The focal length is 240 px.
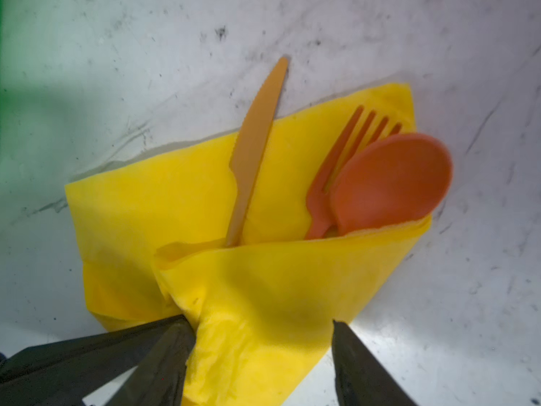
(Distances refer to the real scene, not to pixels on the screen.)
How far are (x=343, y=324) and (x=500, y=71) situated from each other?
0.107 metres

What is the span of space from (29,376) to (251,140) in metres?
0.135

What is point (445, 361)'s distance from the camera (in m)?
0.113

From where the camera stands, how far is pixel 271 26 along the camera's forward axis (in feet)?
0.368

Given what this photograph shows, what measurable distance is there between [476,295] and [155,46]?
18.9 cm

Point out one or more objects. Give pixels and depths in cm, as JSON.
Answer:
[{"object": "spoon", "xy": [390, 182], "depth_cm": 9.9}]

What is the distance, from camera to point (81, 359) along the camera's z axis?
104 mm

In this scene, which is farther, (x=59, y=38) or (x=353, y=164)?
(x=59, y=38)

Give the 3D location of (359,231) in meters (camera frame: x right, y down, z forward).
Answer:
(0.038, 0.011, 0.106)

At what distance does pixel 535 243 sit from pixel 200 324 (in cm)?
14.7

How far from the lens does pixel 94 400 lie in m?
0.170

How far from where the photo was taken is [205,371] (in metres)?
0.123

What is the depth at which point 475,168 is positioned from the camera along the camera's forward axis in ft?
0.334

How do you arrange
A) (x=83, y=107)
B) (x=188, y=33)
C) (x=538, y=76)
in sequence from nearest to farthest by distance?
1. (x=538, y=76)
2. (x=188, y=33)
3. (x=83, y=107)

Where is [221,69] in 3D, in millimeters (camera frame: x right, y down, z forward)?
(-25, -63, 120)

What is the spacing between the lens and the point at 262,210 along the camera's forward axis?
0.121m

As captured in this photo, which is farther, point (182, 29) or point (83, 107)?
point (83, 107)

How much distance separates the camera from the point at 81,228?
0.147 metres
